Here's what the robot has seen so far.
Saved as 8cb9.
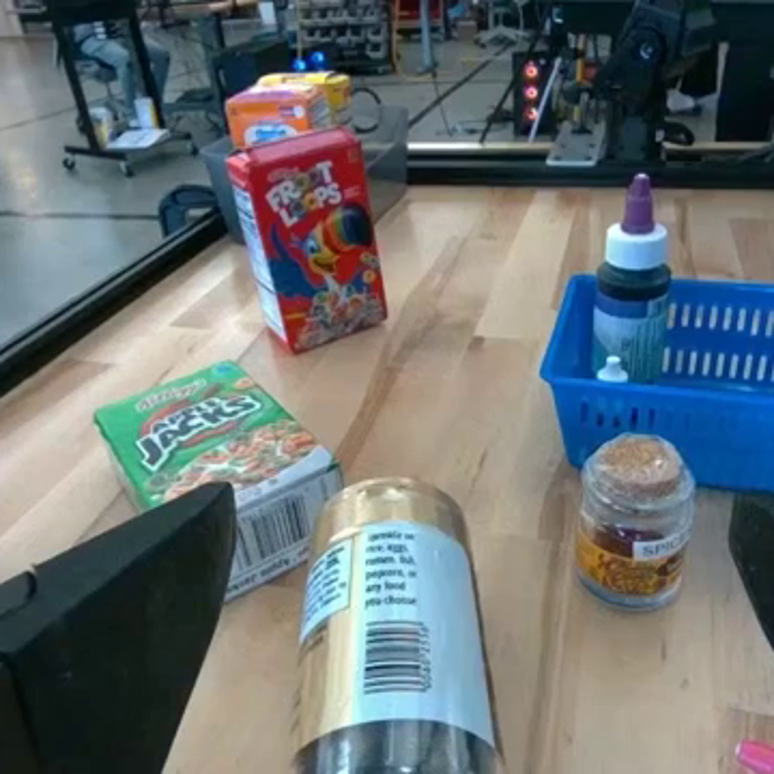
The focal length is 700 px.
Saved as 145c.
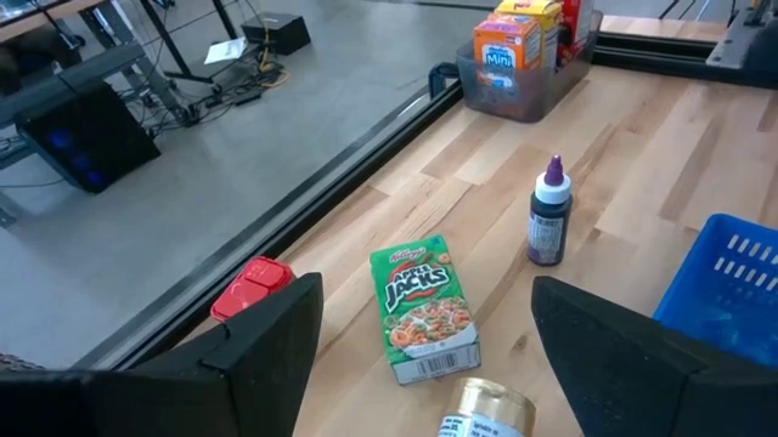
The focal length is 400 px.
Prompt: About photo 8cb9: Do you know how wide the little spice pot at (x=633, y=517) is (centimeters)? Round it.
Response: About 4 cm.

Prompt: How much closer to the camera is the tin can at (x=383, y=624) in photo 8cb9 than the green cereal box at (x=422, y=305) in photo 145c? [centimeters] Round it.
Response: 11 cm.

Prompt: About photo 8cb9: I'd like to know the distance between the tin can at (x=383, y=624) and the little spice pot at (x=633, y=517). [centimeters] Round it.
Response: About 11 cm.

